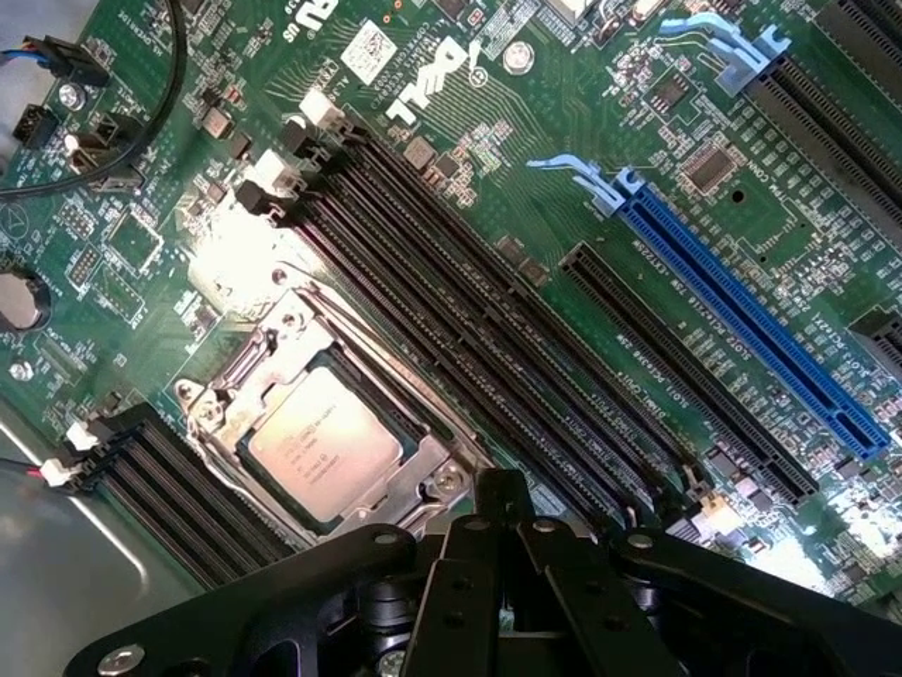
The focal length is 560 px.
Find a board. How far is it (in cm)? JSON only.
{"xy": [465, 85], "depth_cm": 15.0}
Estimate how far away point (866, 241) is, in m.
0.137
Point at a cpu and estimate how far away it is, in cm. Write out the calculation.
Pixel: (334, 440)
Edges: (282, 404), (367, 490)
Size in the image = sqrt((367 - 282)**2 + (490 - 404)**2) = 121 px
Real size ~ 3.8 cm
Distance from the camera = focal length * real size / size in the image = 560 * 3.8 / 121 = 17.6 cm
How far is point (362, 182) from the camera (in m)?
0.156
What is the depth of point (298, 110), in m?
0.161
